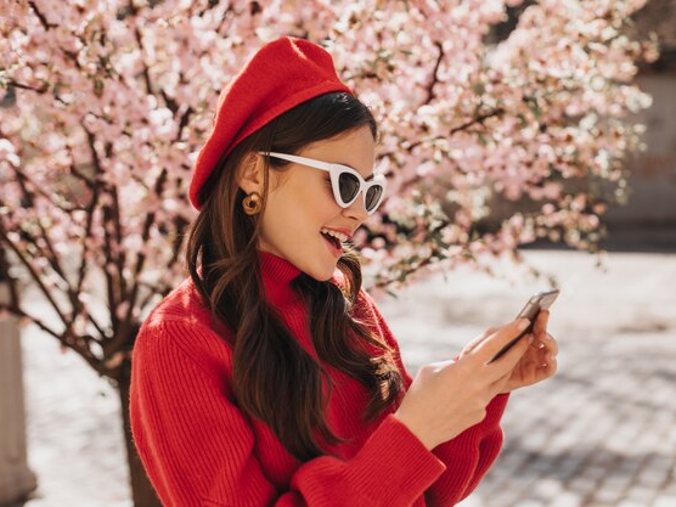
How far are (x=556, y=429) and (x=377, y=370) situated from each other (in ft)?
15.4

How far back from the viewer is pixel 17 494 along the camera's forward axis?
16.5 feet

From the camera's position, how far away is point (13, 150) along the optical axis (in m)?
3.23

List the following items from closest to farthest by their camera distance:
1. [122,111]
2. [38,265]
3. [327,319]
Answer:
1. [327,319]
2. [122,111]
3. [38,265]

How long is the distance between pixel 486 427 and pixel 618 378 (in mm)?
5846

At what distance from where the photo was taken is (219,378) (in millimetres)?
1469

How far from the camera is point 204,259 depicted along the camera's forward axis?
172 centimetres

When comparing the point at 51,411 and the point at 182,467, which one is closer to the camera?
the point at 182,467

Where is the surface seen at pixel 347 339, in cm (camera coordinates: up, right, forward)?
(-16, 2, 172)

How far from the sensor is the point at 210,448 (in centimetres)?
141

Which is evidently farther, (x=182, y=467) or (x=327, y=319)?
(x=327, y=319)

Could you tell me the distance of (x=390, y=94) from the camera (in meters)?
3.07

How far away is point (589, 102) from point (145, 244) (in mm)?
1802

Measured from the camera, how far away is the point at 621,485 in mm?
5090

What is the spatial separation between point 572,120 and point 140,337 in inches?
113

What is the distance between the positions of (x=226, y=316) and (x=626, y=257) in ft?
44.7

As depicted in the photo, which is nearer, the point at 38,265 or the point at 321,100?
the point at 321,100

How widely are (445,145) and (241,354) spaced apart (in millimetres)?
1594

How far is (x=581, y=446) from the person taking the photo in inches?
227

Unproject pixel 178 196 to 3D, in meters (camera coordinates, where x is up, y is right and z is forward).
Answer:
(0.20, -0.55, 3.23)

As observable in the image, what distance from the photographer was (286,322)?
5.40 feet

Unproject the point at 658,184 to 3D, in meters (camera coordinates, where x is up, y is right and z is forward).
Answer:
(1.38, 6.40, 18.58)

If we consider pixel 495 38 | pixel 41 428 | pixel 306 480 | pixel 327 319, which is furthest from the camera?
pixel 495 38
